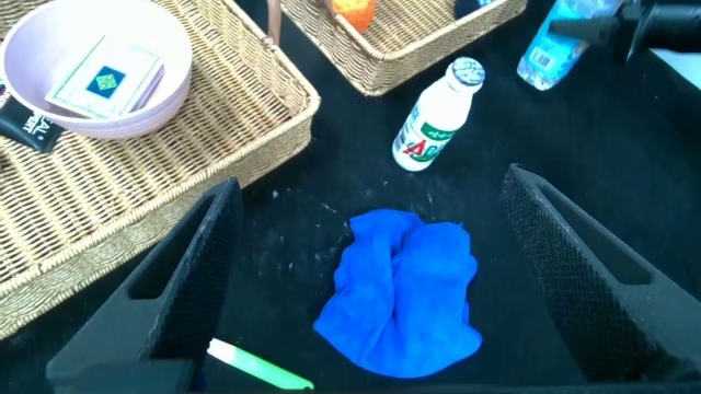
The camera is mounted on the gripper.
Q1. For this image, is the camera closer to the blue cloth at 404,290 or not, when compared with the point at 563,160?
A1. yes

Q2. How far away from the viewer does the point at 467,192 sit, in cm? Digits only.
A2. 42.9

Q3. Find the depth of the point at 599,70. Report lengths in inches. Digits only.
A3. 22.8

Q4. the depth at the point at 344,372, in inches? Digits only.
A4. 12.5

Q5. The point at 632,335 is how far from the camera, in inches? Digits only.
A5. 2.9

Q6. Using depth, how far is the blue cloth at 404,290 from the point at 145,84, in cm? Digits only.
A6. 32.0

